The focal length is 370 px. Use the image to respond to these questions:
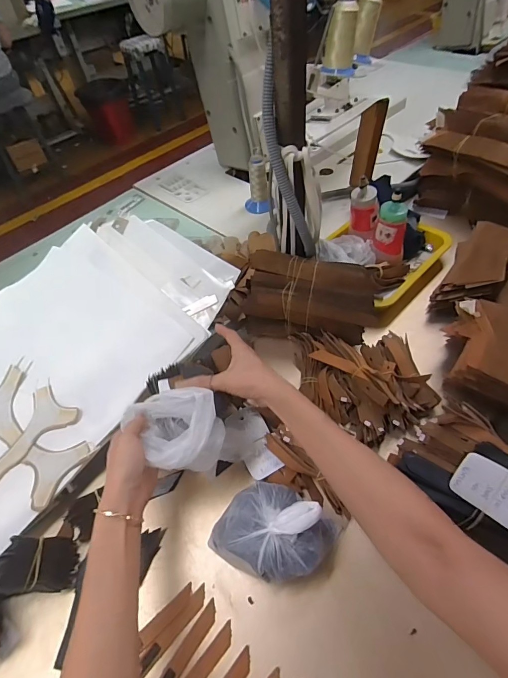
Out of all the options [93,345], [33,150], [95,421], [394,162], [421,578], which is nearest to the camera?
[421,578]

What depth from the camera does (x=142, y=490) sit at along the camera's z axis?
40.9 centimetres

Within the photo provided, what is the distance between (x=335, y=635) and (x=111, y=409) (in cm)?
38.5

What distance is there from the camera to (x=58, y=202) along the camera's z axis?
2324mm

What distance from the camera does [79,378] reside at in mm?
567

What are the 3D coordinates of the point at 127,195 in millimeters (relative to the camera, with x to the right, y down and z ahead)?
(-316, -359, 929)

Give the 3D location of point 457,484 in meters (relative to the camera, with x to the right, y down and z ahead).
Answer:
(0.227, 0.162, 0.421)

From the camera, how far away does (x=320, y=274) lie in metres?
0.574

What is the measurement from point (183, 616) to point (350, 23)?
0.941 m

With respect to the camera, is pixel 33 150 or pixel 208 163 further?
pixel 33 150

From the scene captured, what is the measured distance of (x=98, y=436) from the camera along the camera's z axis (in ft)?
1.696

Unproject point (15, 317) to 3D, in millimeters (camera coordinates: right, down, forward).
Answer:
(-388, -35, 608)

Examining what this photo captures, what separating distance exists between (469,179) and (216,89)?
58.0 cm

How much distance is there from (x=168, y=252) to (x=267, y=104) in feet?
0.866

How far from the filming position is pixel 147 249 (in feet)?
2.050

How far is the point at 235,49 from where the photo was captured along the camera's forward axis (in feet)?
2.474

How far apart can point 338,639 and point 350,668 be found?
0.024 meters

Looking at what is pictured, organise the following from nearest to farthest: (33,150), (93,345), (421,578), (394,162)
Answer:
(421,578)
(93,345)
(394,162)
(33,150)

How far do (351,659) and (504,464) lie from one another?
0.257 meters

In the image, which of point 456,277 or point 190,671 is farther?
point 456,277

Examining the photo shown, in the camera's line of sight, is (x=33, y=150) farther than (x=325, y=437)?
Yes

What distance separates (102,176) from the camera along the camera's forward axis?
2495 millimetres

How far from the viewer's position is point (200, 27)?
734mm
